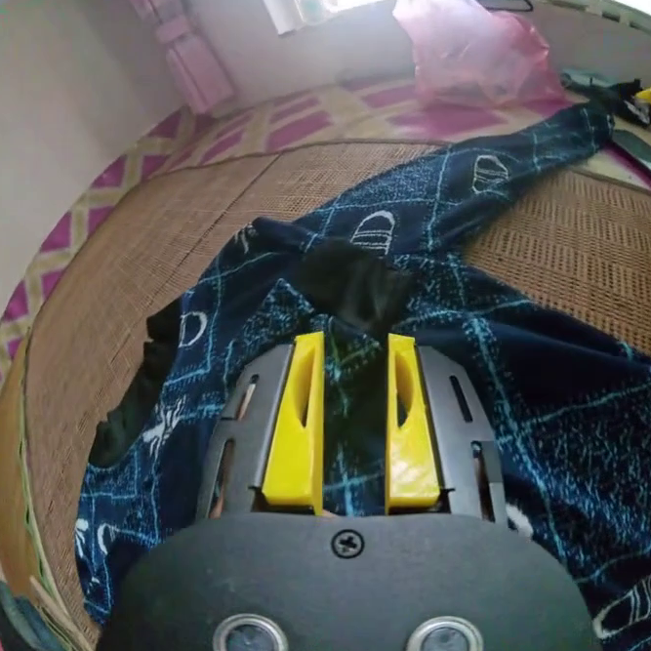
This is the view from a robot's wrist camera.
- How far does pixel x=467, y=220 lie from the point of view of this shot? Round it.
- around 24 cm
- Which one is less deep in the scene, pixel x=206, y=378 or pixel x=279, y=136?
- pixel x=206, y=378
- Taking depth into account, what's the distance between pixel x=566, y=436 and pixel x=467, y=220? Round it.
- around 22 cm
- Can you estimate how far pixel x=279, y=136 is from pixel x=206, y=378? Round it.
- around 75 cm
- Order pixel x=349, y=210 and pixel x=388, y=548 by distance to the camera: which is closest?
- pixel x=388, y=548
- Judge whether pixel x=357, y=281 lies more than 20 cm away from the camera. Write 1 for yes and 0 for no.
- 1
- Estimate the distance between the camera and pixel x=566, y=436. Round it.
- around 13 cm
- How far are pixel x=388, y=548 and pixel x=349, y=210 from each other? Round it.
- around 33 cm
